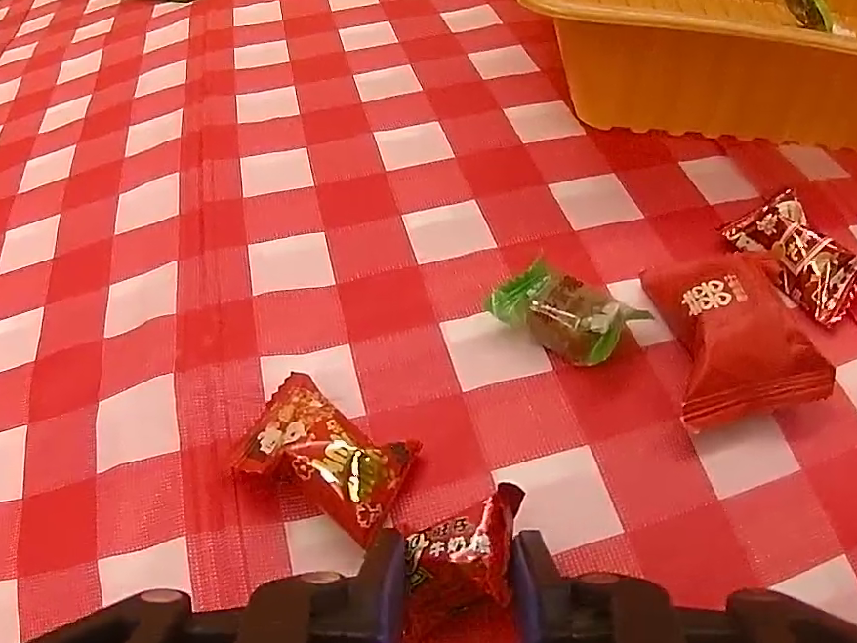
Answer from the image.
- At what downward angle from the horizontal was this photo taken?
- about 49°
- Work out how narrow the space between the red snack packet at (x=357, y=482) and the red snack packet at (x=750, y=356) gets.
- about 3 in
